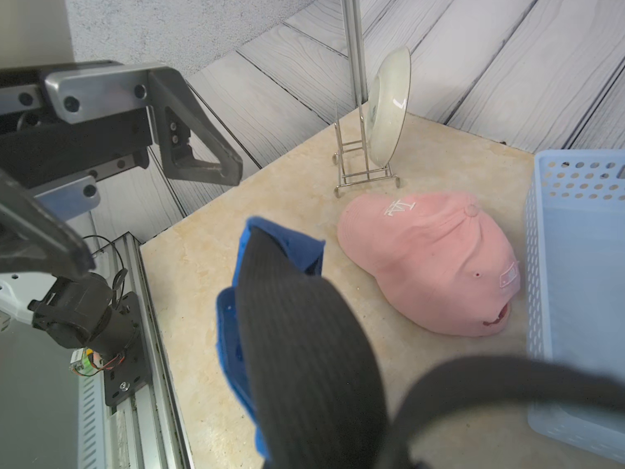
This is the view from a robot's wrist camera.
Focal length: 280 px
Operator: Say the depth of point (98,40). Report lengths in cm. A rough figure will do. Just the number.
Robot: 47
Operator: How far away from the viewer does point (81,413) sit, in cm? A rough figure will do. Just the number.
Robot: 39
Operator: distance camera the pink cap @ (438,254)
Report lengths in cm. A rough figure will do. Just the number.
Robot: 33
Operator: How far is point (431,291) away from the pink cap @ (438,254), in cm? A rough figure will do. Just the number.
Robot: 4
